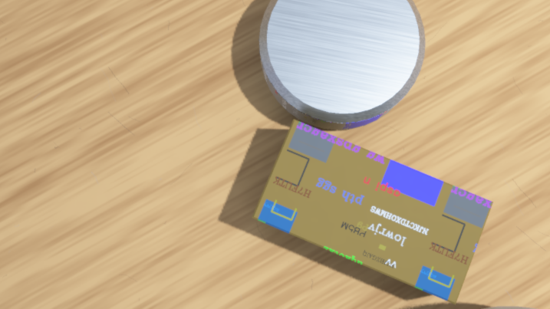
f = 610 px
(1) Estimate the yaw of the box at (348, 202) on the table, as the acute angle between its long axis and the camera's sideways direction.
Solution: about 23 deg
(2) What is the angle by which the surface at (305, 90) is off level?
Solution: about 0 deg
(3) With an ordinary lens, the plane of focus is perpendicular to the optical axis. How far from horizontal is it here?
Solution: about 6 deg
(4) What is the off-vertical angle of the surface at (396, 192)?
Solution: about 90 deg
